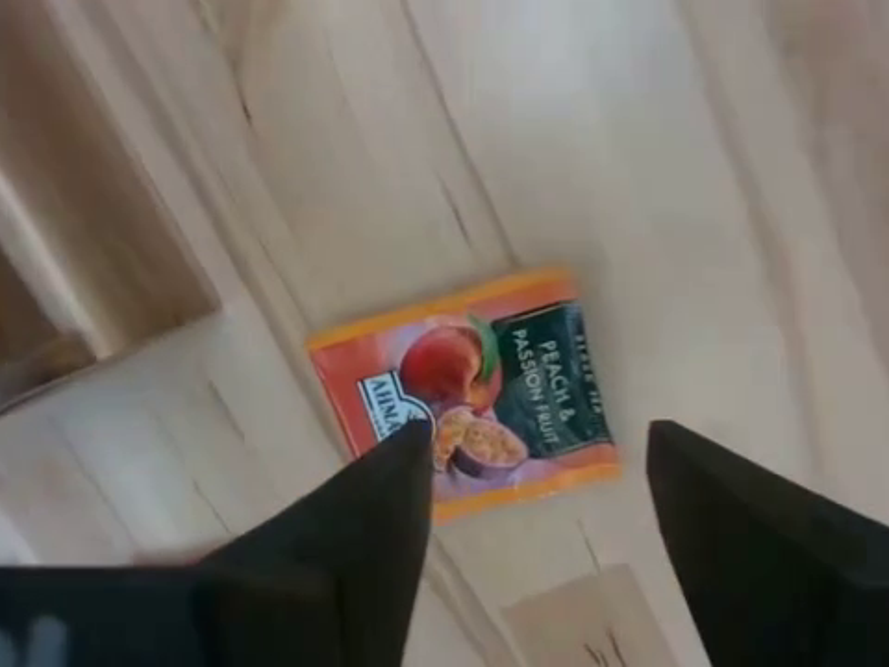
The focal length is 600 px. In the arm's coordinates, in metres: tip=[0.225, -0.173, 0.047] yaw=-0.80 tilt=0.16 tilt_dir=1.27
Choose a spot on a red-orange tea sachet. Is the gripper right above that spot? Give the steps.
Red-orange tea sachet: pixel (467, 393)
Going straight down, the gripper lands at: (539, 362)
Offset right in the picture ≈ -0.020 m
Offset up in the picture ≈ -0.009 m
Picture right, in the arm's axes = (cos(yaw), sin(yaw)) = (cos(-0.80), sin(-0.80)) = (0.697, -0.717)
Picture up, in the arm's axes = (-sin(yaw), cos(yaw)) = (0.717, 0.697)
Move = offset right · picture right + offset up · picture up = -0.020 · (0.697, -0.717) + (-0.009) · (0.717, 0.697) = (-0.020, 0.008) m
Goal = tip + move = (0.225, -0.173) + (-0.020, 0.008) = (0.205, -0.165) m
Length of the move = √((-0.020)² + 0.008²) = 0.022 m
Lined up (within 0.02 m)? 0.022 ≥ 0.02, so no
